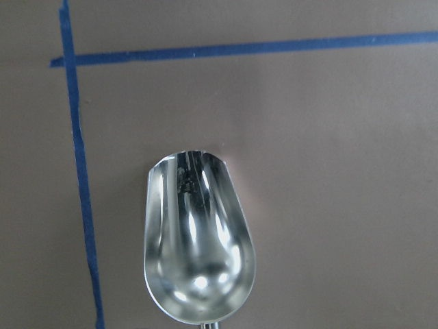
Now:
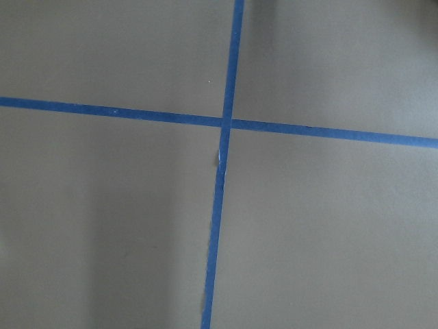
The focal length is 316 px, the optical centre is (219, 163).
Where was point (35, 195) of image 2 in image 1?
[295, 150]
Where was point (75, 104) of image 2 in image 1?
[327, 41]
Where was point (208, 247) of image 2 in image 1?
out of view
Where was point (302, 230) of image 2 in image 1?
out of view
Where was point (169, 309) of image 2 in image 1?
out of view
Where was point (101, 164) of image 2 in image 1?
[362, 104]
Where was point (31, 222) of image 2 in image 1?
[294, 179]
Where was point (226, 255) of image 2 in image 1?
out of view
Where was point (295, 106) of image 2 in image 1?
out of view
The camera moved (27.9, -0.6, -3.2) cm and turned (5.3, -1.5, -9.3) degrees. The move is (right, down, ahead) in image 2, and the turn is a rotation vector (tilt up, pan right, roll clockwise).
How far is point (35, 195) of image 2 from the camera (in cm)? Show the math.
Same point in image 1: (295, 150)
Lens distortion: small
Without the rotation = (295, 150) rotated by (-5.3, 1.5, 9.3) degrees = (303, 192)
Parallax in x = 303 - 35 = 268 px
Pixels from centre = 303 - 219 = 84 px
Depth = (focal length × move right - pixels from centre × move ahead) / parallax = (316 × 27.9 - 84 × (-3.2)) / 268 = (8816.4 - (-268.8)) / 268 = 9085.2 / 268 = 33.9 cm
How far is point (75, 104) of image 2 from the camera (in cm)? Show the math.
Same point in image 1: (327, 41)
Lens distortion: small
Without the rotation = (327, 41) rotated by (-5.3, 1.5, 9.3) degrees = (349, 91)
Parallax in x = 349 - 75 = 274 px
Pixels from centre = 349 - 219 = 130 px
Depth = (focal length × move right - pixels from centre × move ahead) / parallax = (316 × 27.9 - 130 × (-3.2)) / 274 = (8816.4 - (-416)) / 274 = 9232.4 / 274 = 33.7 cm
